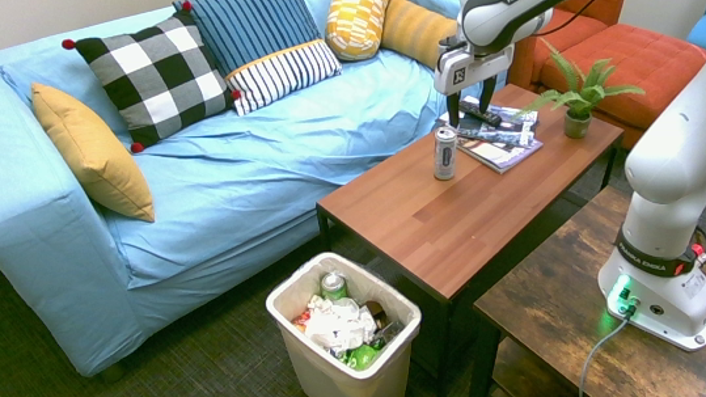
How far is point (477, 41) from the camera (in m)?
0.847
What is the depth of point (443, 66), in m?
0.978
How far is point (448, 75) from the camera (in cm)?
98.1
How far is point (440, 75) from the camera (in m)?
0.988
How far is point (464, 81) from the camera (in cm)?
102.2
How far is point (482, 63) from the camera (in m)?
1.036
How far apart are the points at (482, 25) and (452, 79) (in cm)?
18.2
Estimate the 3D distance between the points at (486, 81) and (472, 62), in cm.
9.9
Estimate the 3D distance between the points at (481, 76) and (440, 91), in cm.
10.4
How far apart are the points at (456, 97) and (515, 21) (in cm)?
27.0
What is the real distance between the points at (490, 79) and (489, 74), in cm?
2.7
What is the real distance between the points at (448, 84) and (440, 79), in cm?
1.8
